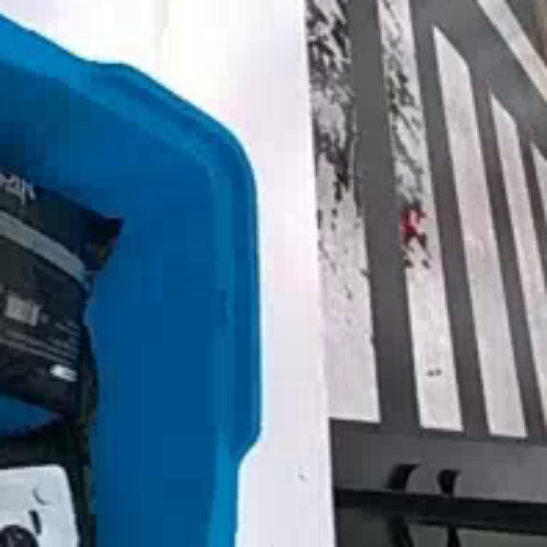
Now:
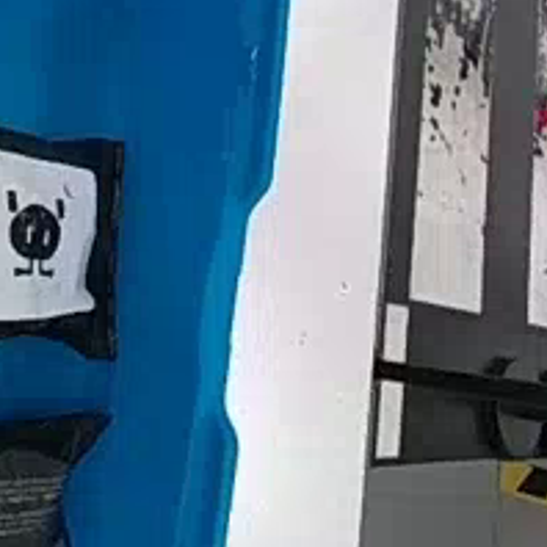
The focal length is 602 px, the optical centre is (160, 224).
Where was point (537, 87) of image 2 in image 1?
[399, 204]
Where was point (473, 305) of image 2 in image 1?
[373, 415]
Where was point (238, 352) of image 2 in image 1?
out of view
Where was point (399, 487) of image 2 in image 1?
out of view
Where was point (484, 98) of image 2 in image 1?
[358, 217]
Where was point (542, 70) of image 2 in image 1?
[401, 189]
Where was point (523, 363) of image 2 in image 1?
[423, 468]
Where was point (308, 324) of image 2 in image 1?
[274, 530]
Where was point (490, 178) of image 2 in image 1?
[372, 291]
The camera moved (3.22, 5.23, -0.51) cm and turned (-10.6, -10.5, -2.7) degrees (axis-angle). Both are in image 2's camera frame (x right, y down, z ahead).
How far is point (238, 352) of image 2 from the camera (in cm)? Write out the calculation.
Match in image 1: out of view, so can't triangulate
Estimated depth ≈ 30.3 cm
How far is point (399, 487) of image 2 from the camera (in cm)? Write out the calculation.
Match in image 1: out of view, so can't triangulate
Estimated depth ≈ 162.8 cm
